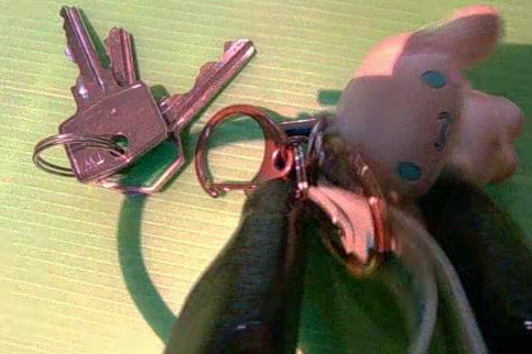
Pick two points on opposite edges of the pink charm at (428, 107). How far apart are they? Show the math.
Actual span: about 3.6 cm
Endpoints: (334, 130), (487, 93)
Span in the image = sqrt((487 - 334)^2 + (130 - 93)^2) = 157 px
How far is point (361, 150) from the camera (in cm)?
8.9
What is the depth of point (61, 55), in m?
0.127
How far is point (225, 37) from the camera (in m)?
0.125
